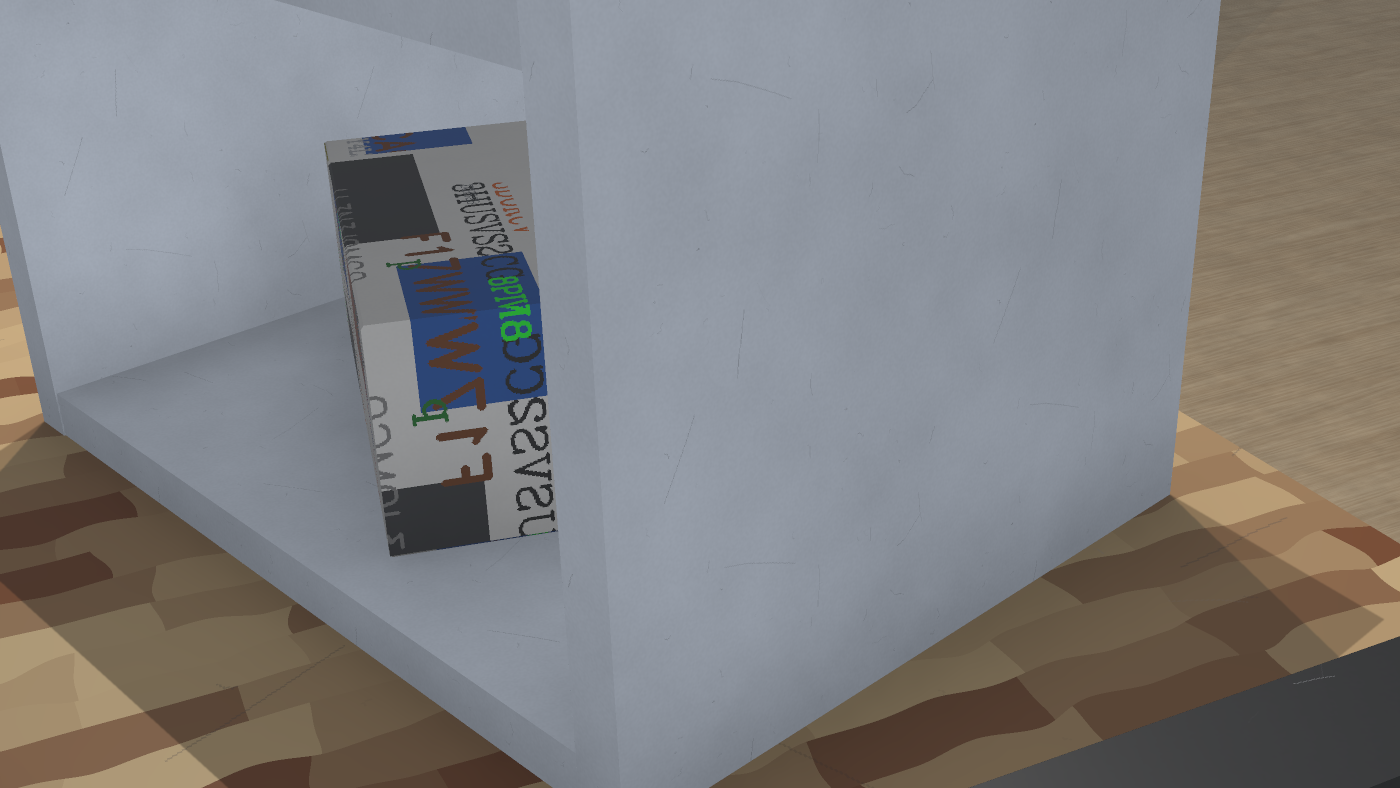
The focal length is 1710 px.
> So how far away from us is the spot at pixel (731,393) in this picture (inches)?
13.3
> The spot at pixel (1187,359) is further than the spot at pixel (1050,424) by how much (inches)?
81.9
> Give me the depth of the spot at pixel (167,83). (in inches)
20.6
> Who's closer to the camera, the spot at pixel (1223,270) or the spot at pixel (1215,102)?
spot at pixel (1223,270)
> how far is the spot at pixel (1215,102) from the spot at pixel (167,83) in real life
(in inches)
134.1
